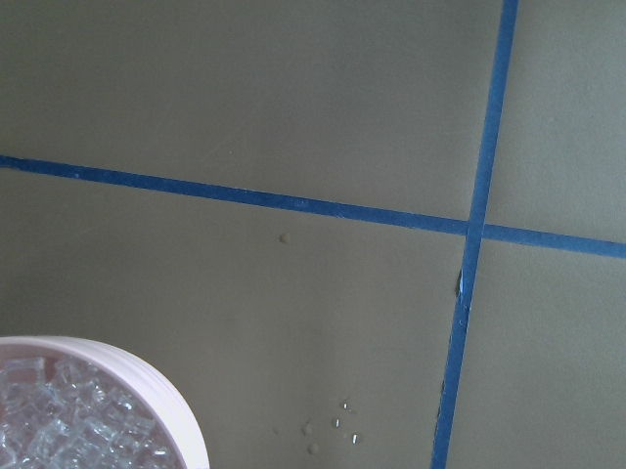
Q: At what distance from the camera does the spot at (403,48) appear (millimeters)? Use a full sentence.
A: The range from the camera to the spot at (403,48) is 315 mm.
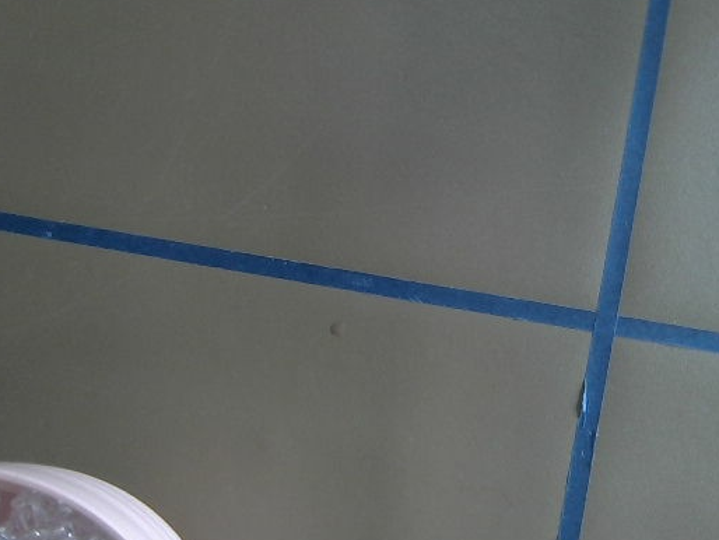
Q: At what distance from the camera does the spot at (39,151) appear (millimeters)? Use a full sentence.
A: The range from the camera to the spot at (39,151) is 348 mm.
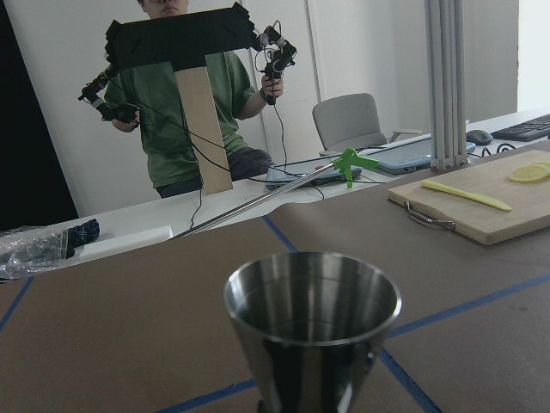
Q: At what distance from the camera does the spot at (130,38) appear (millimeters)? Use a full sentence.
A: The range from the camera to the spot at (130,38) is 1134 mm.
